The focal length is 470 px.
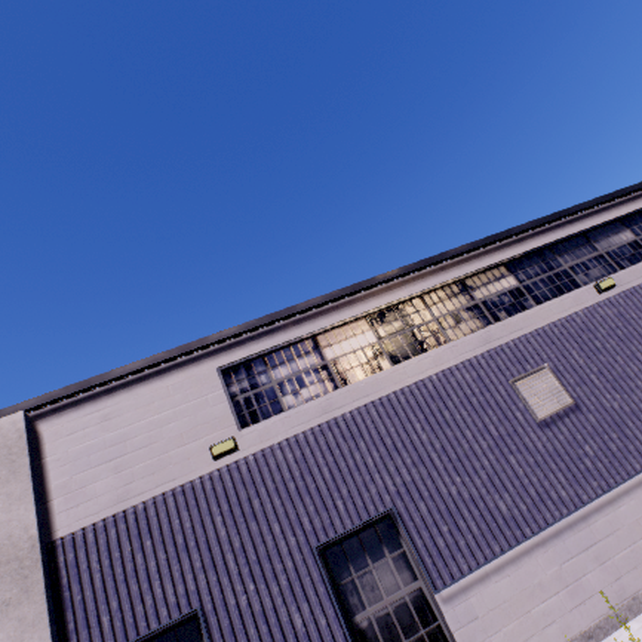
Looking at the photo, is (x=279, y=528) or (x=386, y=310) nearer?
(x=279, y=528)

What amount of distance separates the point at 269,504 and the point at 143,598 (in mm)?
2331

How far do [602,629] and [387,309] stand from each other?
23.2ft

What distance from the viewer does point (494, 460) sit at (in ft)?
29.0

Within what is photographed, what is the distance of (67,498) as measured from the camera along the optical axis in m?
8.80

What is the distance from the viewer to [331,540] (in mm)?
8288

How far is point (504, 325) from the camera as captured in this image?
10439 millimetres

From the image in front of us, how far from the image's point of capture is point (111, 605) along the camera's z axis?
789 cm

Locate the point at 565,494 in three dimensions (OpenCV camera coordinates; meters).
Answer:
(4.58, 3.24, 8.45)

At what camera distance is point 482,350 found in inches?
398

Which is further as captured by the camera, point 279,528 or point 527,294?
point 527,294

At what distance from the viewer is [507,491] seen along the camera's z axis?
8530 millimetres

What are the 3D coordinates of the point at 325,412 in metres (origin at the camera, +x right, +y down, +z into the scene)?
(0.13, 1.83, 9.47)

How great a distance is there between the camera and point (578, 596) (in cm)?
759

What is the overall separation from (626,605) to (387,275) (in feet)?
25.3

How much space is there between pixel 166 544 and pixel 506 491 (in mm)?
6050

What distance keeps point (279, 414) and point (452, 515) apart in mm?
3767

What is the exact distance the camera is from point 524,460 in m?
8.82

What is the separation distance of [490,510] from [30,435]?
8589 mm

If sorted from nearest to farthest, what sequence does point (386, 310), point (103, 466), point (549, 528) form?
point (549, 528)
point (103, 466)
point (386, 310)

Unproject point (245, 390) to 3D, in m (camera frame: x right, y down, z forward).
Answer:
(-1.50, 1.44, 9.94)

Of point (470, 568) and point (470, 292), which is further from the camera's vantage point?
point (470, 292)

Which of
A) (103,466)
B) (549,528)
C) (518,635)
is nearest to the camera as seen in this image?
(518,635)
